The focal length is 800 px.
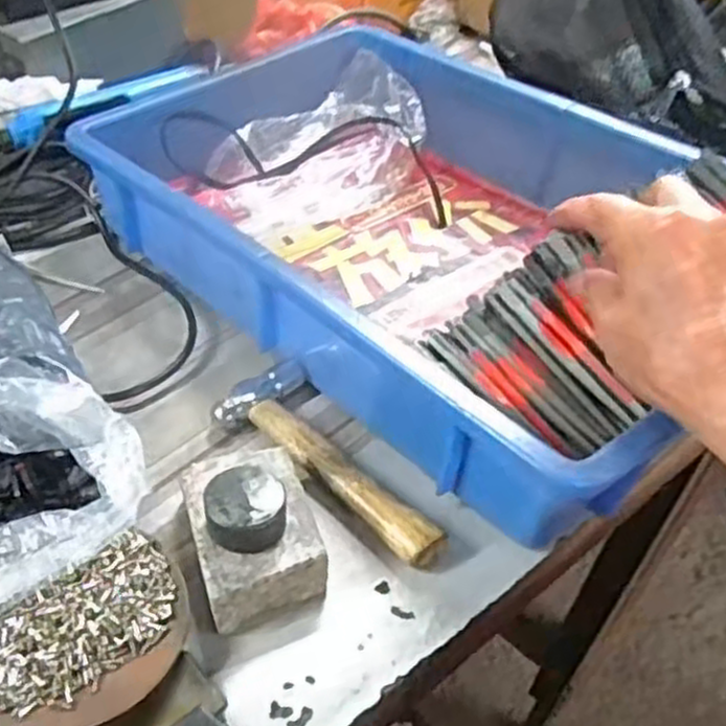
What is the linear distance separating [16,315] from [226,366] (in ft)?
0.429

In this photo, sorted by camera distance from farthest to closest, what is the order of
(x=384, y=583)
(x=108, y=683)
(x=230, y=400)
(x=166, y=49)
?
(x=166, y=49), (x=230, y=400), (x=384, y=583), (x=108, y=683)

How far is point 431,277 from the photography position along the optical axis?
1.923 ft

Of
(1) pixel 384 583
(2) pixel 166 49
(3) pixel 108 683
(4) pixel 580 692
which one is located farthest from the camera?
(4) pixel 580 692

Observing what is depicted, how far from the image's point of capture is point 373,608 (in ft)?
1.247

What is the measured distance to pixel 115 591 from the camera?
347 millimetres

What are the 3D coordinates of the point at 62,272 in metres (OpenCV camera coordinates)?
(-0.219, -0.065, 0.564)

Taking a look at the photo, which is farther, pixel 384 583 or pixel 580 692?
pixel 580 692

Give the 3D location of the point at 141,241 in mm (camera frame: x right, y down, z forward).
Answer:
(-160, -85, 570)

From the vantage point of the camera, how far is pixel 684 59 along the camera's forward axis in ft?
2.335

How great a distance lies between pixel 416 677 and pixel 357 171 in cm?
41.9

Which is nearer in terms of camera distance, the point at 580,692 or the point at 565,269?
the point at 565,269

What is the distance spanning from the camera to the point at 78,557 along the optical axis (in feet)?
1.163

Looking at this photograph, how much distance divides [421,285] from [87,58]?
0.353 meters

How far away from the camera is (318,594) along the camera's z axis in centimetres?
37.9

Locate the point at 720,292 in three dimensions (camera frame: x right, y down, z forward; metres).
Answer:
(0.135, -0.024, 0.354)

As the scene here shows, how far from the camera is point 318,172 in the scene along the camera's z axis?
645 millimetres

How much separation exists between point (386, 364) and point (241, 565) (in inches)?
4.88

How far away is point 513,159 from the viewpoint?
65.2cm

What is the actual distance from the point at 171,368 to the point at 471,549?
0.209m

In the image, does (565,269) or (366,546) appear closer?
(366,546)

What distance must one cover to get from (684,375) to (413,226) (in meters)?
0.319

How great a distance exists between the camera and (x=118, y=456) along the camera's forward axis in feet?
1.254
